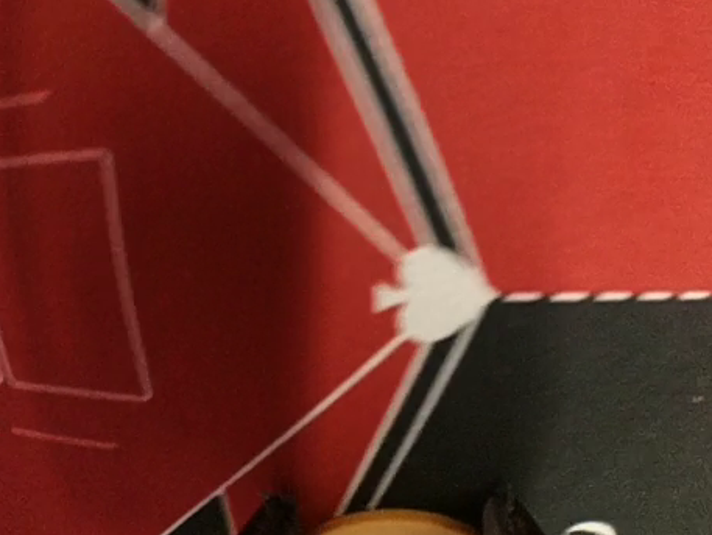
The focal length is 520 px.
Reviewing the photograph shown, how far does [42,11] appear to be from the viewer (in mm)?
68

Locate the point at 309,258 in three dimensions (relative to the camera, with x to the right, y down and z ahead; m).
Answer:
(-0.007, -0.001, 0.079)

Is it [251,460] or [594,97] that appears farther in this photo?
[251,460]

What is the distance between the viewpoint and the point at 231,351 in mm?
85

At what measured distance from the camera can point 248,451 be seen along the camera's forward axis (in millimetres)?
92

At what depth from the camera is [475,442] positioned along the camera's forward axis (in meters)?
0.087

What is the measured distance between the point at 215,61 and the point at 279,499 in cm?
7.7

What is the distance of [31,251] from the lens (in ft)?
0.270

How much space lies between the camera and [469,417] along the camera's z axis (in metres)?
0.086

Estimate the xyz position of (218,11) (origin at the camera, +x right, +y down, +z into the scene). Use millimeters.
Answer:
(-20, -36, 67)

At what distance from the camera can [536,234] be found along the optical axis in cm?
7.4

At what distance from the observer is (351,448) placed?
0.090 metres

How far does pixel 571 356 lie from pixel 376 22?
60 mm

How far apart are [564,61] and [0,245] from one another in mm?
100

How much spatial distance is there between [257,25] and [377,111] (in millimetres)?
21

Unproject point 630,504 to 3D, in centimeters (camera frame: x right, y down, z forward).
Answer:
(5.6, 5.0, 9.1)

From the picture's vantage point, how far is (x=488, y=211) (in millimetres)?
74

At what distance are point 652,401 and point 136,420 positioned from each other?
9.6 cm

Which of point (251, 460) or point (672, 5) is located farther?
point (251, 460)
